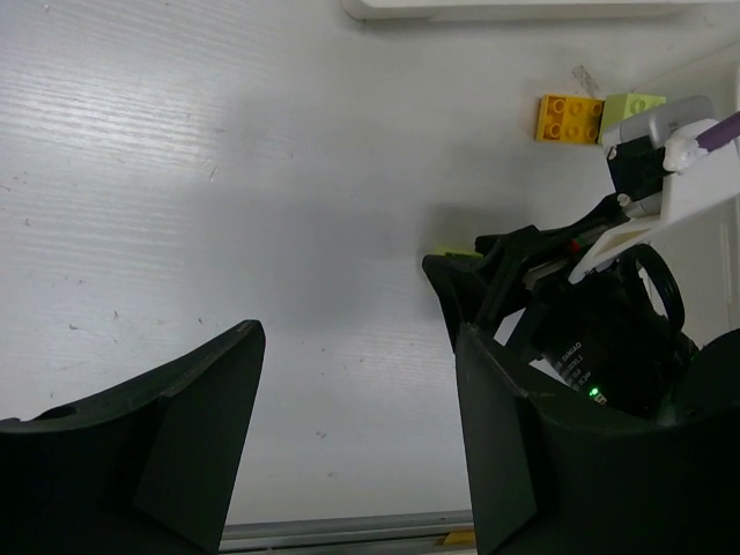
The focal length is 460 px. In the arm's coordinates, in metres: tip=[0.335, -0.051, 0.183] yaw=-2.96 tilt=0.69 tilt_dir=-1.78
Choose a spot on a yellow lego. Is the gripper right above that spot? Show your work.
Yellow lego: at (569, 118)
Going straight down, the gripper lands at: (286, 244)
Gap right in the image ≈ 0.199 m
Gap up in the image ≈ 0.086 m
Image right, in the arm's axes = (cos(yaw), sin(yaw)) = (cos(-2.96), sin(-2.96)) = (-0.984, -0.181)
Image up, in the arm's axes = (-sin(yaw), cos(yaw)) = (0.181, -0.984)
Move = gap right × image right + gap up × image up = 0.199 × (-0.984, -0.181) + 0.086 × (0.181, -0.984) = (-0.180, -0.121) m
Target = tip + move = (0.335, -0.051) + (-0.180, -0.121) = (0.155, -0.172) m
Length of the move = √((-0.180)² + (-0.121)²) = 0.217 m
Lined up (within 0.02 m)? 0.217 ≥ 0.02, so no
